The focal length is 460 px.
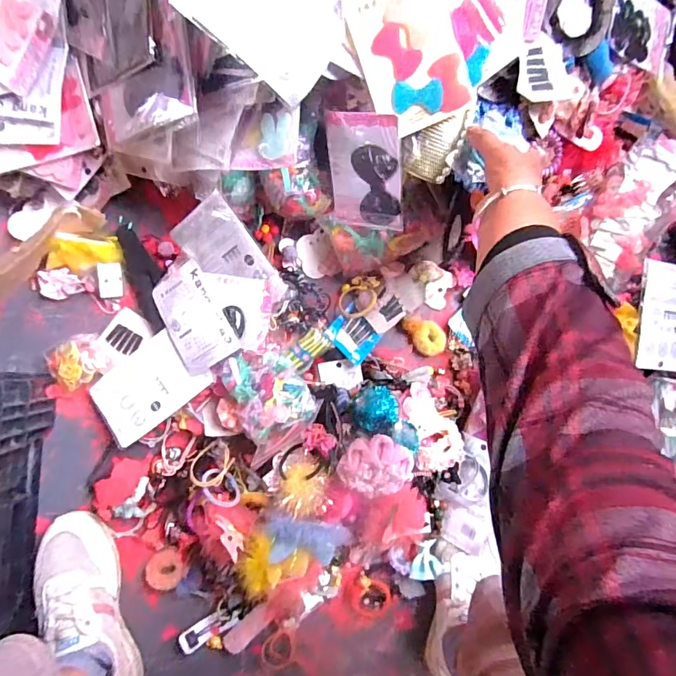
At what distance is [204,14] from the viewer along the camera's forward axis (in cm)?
39.6

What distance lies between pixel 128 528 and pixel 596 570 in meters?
0.577

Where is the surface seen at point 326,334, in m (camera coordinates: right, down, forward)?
(-0.016, -0.005, 0.604)

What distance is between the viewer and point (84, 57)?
0.516 m

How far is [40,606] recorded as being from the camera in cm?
53.5

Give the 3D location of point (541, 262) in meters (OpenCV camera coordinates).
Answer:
(0.147, -0.055, 0.332)

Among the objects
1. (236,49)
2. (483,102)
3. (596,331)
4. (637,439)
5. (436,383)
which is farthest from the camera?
(436,383)

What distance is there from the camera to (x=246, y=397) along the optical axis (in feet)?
1.786

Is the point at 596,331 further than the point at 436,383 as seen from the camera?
No

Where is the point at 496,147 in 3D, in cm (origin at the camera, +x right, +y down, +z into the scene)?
(15.6, -18.7, 44.9)

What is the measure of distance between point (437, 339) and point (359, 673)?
1.555ft

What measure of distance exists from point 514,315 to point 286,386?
0.301m

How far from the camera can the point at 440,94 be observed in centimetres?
47.3

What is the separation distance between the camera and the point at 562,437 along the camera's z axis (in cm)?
24.7

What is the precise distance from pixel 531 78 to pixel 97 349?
0.602 meters

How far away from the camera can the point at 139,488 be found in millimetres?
561

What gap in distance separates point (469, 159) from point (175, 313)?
1.294ft

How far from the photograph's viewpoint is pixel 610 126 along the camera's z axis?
0.592 meters

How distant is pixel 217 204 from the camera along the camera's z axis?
0.514 m

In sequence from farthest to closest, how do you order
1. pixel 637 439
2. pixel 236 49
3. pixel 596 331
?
pixel 236 49 → pixel 596 331 → pixel 637 439

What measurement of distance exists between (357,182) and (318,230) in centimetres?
10.4

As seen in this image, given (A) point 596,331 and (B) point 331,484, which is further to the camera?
(B) point 331,484

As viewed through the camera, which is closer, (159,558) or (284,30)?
(284,30)
